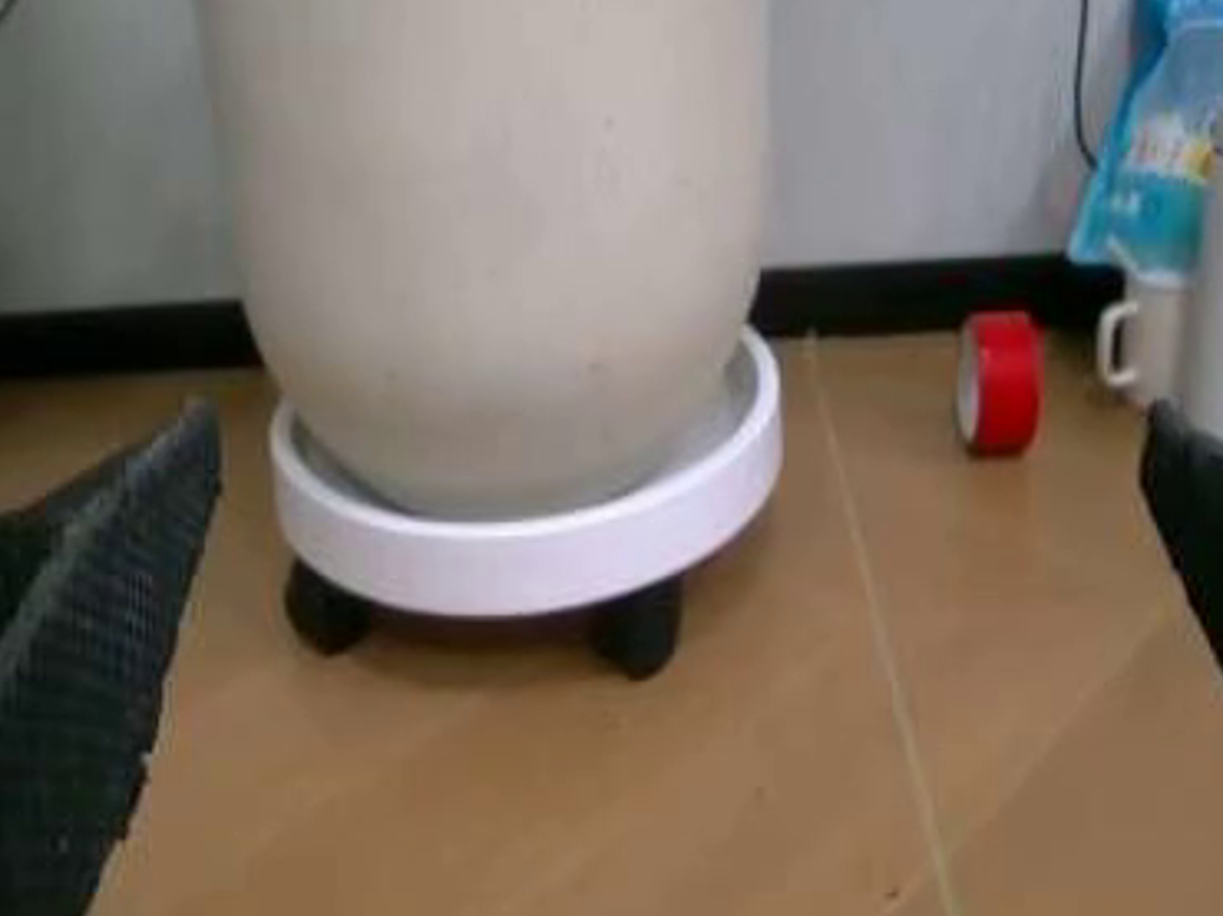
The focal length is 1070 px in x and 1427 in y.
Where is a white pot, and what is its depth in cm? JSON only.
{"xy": [477, 54], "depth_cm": 57.6}
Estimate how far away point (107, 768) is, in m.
0.093
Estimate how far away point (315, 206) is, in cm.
62.5
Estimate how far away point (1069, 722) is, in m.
0.653
